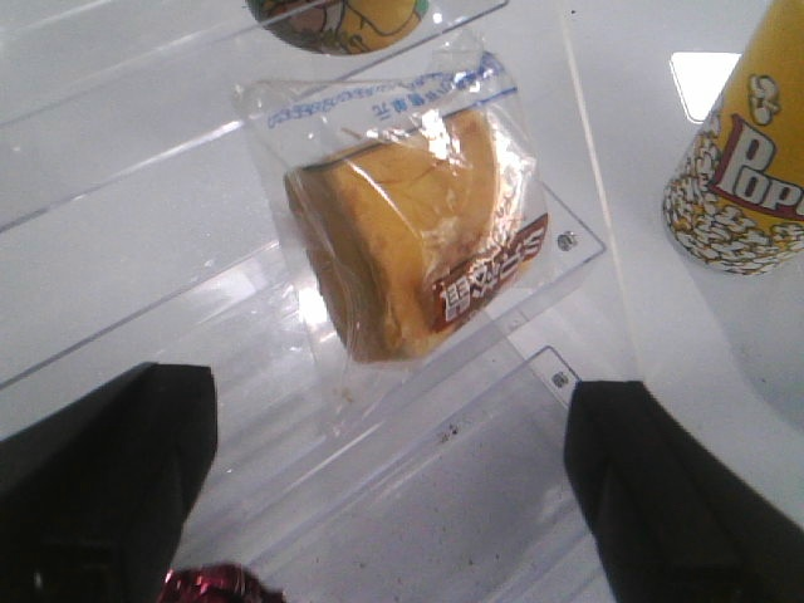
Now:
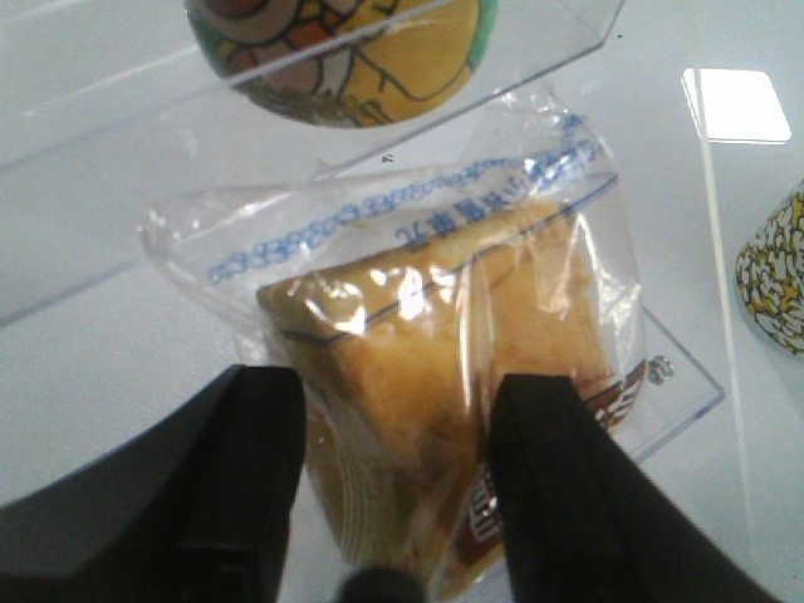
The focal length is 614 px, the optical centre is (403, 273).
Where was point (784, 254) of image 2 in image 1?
[691, 179]
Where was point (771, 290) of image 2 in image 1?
[685, 211]
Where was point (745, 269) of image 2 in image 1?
[668, 197]
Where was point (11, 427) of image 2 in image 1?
[84, 329]
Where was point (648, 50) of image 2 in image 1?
[597, 24]
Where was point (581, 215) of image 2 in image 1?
[490, 106]
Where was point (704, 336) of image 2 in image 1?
[634, 251]
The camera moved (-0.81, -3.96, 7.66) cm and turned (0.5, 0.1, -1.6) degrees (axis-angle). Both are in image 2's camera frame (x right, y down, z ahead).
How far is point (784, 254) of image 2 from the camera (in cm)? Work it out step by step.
In image 1: (691, 179)
Lens distortion: small
With the camera's turn undone = (691, 179) rotated by (-0.5, -0.1, 1.6) degrees = (692, 193)
Parallax in x = 692 - 784 = -92 px
Pixels from centre = 692 - 403 = 289 px
Depth = (focal length · move right - pixels from centre · move ahead) / parallax = (614 · (-0.81) - 289 · 7.66) / (-92) = (-497.34 - 2213.74) / (-92) = -2711.08 / (-92) = 29.5 cm
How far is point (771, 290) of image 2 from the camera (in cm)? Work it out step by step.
In image 1: (685, 211)
Lens distortion: small
With the camera's turn undone = (685, 211) rotated by (-0.5, -0.1, 1.6) degrees = (685, 224)
Parallax in x = 685 - 771 = -86 px
Pixels from centre = 685 - 403 = 282 px
Depth = (focal length · move right - pixels from centre · move ahead) / parallax = (614 · (-0.81) - 282 · 7.66) / (-86) = (-497.34 - 2160.12) / (-86) = -2657.46 / (-86) = 30.9 cm
